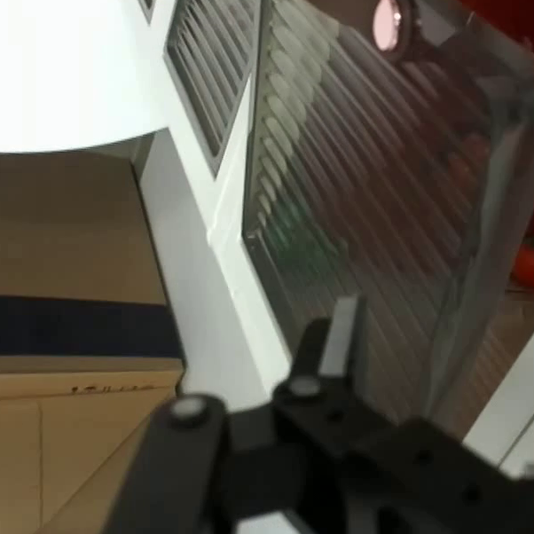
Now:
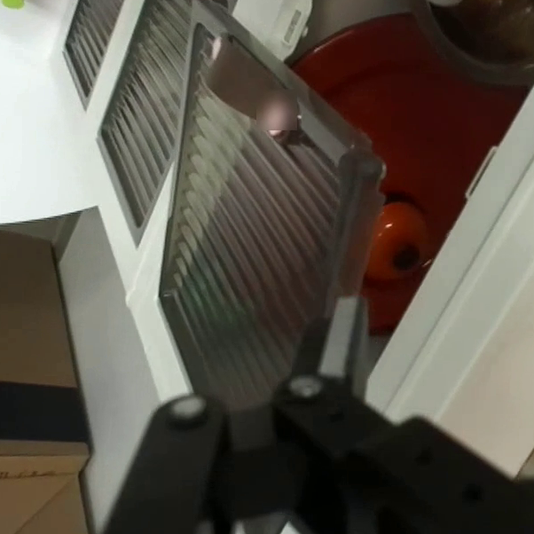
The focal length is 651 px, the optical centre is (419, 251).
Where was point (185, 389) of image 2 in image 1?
[280, 342]
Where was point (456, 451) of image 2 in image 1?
on the gripper
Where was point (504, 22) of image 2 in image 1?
out of view
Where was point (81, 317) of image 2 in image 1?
[164, 235]
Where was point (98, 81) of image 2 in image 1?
out of view
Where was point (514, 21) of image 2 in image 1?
out of view
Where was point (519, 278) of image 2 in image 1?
out of view
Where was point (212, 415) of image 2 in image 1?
on the gripper
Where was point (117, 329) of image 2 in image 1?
[199, 248]
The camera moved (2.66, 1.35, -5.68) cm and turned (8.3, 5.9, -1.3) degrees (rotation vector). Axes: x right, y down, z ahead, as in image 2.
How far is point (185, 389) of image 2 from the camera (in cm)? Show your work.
Match in image 1: (280, 342)
Lens distortion: small
With the camera's turn undone = (280, 342) rotated by (-8.3, -5.9, 1.3) degrees = (199, 441)
Shift in y = 441 − 389 = 52 px
Pixels from centre = 441 − 251 = 190 px
Depth = (focal length × move down − pixels from centre × move ahead) / shift = (651 × 1.35 − 190 × (-5.68)) / 52 = (878.85 − (-1079.2)) / 52 = 1958.05 / 52 = 37.7 cm
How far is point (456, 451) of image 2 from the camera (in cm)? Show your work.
Match in image 1: it moves with the camera, so can't triangulate
Depth ≈ 9.3 cm
